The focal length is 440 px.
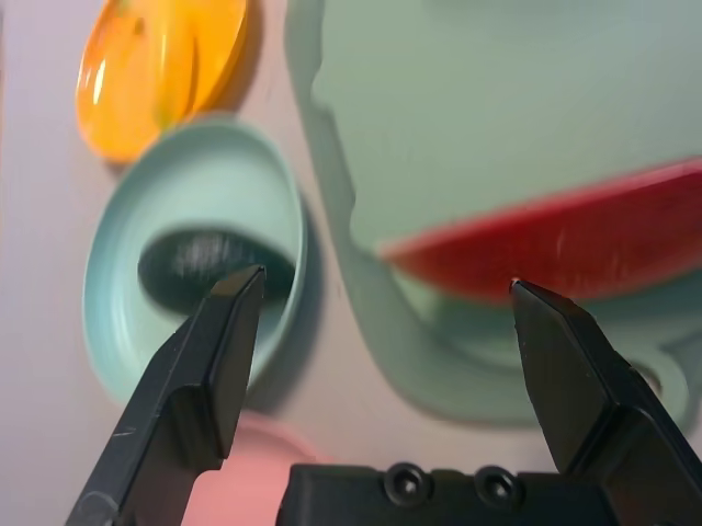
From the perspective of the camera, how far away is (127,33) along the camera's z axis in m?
0.38

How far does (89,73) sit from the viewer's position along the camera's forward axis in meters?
0.40

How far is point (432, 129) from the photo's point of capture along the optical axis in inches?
8.62

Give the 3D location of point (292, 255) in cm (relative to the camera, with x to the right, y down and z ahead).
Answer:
(-3.4, -0.6, 24.9)

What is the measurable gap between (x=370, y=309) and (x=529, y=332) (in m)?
0.12

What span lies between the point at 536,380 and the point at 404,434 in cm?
11.2

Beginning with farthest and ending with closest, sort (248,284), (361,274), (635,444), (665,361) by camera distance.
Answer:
1. (361,274)
2. (665,361)
3. (248,284)
4. (635,444)

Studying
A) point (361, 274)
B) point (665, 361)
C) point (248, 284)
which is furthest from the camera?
point (361, 274)

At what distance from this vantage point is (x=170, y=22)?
13.19 inches

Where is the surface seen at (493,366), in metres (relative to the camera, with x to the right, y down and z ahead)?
(0.062, 0.044, 0.190)

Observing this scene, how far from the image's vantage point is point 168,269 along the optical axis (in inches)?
10.11

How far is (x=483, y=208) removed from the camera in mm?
196

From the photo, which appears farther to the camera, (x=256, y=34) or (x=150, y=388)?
(x=256, y=34)

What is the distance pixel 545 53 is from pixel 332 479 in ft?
0.68

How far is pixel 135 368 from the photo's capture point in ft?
0.99

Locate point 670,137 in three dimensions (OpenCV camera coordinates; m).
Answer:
(0.122, -0.049, 0.164)

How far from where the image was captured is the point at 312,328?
9.54 inches

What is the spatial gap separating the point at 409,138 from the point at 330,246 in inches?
2.81

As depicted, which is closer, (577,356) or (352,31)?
(577,356)

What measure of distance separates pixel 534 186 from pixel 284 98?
17.2 centimetres

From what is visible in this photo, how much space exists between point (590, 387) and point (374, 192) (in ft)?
0.53

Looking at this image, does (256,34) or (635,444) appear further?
(256,34)

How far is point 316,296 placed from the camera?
0.798 ft
